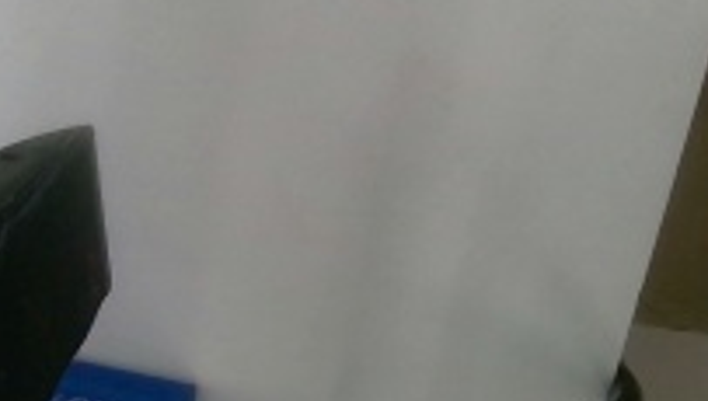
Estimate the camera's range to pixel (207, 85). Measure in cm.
24.8
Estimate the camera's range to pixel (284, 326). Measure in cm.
26.9
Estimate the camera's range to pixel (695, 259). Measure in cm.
36.7
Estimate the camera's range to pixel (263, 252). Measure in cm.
26.2
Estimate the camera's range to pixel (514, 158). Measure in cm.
25.0
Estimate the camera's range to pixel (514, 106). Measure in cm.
24.6
